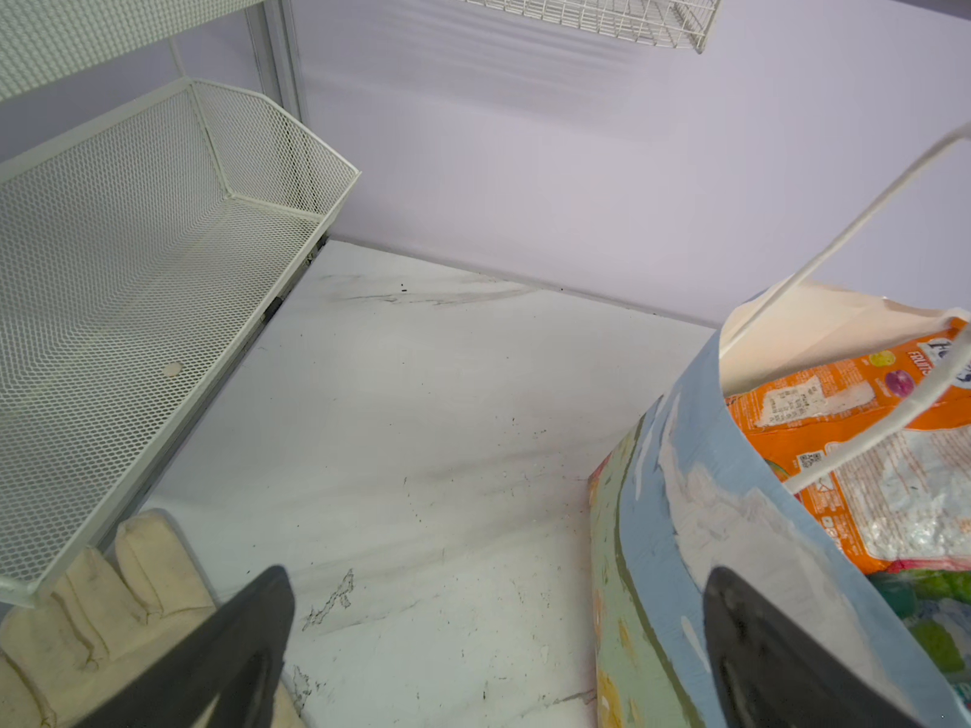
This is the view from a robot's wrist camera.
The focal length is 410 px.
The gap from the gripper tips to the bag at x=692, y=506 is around 0.107 meters.
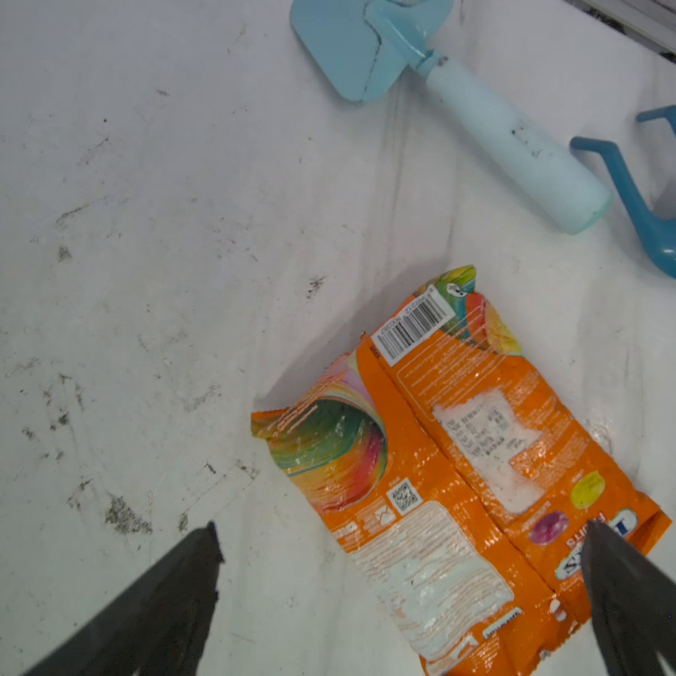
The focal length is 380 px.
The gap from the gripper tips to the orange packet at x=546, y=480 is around 0.093 meters.
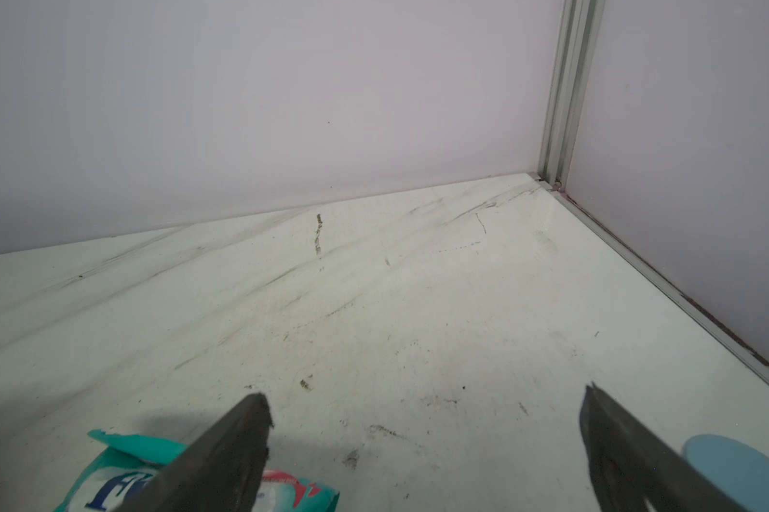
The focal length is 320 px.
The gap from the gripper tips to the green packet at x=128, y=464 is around 0.171 meters.
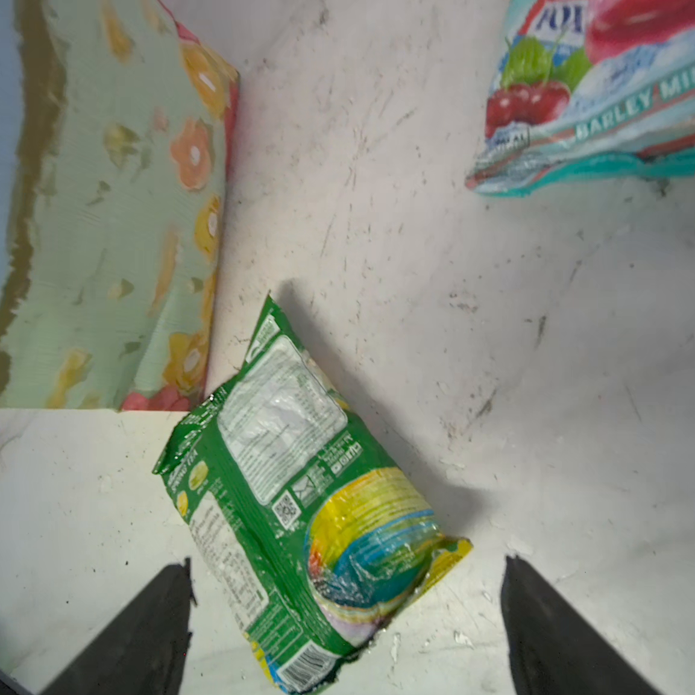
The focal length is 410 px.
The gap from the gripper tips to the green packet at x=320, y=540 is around 0.082 meters.
